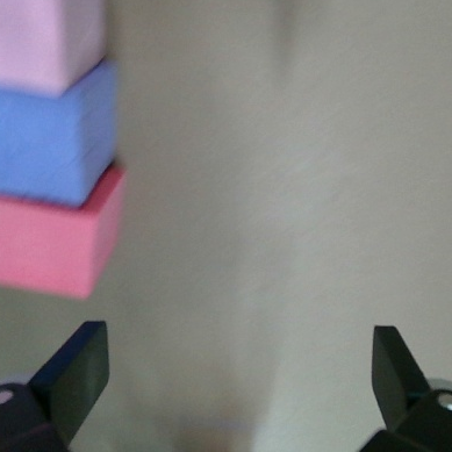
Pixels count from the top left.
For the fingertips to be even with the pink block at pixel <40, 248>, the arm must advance 0.089 m.
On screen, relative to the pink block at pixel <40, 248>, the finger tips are lower.
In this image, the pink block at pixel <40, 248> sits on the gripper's left.
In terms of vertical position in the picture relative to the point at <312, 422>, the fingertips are further up.
